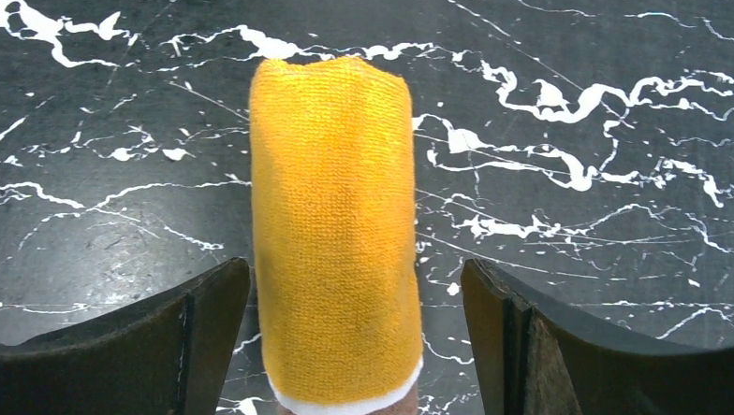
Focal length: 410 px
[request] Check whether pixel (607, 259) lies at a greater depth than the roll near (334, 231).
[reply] yes
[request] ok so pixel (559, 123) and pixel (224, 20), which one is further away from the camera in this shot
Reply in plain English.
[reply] It's pixel (559, 123).
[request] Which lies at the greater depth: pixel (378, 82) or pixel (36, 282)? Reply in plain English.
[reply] Pixel (36, 282) is further away.
